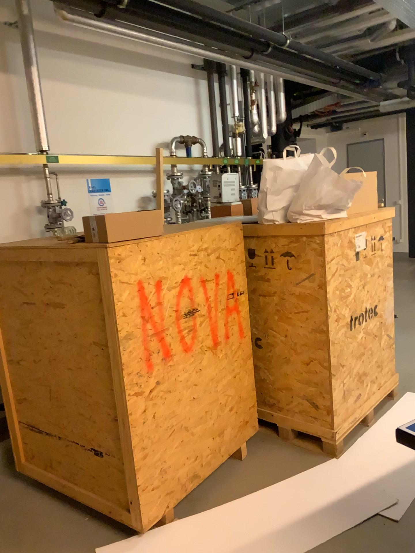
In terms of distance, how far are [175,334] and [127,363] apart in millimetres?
325

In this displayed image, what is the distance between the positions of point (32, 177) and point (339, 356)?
2.49m

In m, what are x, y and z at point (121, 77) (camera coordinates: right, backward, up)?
(-0.76, -4.10, 1.72)

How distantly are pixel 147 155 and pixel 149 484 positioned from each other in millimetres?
3005

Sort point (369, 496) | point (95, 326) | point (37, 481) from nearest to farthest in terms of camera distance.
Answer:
point (95, 326), point (369, 496), point (37, 481)

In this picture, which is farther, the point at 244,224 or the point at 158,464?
the point at 244,224

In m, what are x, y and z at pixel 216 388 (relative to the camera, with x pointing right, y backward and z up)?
(0.05, -2.53, -0.65)

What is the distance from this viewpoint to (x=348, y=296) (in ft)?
9.00

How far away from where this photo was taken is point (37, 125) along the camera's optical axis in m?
3.33

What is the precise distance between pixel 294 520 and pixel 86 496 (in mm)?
1042

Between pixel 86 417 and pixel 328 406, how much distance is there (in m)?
1.37

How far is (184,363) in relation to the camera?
2299 millimetres

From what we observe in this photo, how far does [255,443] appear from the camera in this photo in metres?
2.90

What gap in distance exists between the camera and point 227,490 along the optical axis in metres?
2.44

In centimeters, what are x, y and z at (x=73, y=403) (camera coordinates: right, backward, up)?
(-66, -228, -66)

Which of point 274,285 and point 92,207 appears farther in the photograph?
point 92,207

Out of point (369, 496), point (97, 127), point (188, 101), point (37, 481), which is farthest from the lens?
point (188, 101)

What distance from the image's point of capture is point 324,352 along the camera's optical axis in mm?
2639

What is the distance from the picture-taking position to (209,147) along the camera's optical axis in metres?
4.82

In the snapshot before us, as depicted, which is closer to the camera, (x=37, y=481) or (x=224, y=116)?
(x=37, y=481)

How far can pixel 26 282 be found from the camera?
2.33 meters

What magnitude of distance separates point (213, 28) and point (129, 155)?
1272 mm

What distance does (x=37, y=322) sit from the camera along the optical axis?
234cm
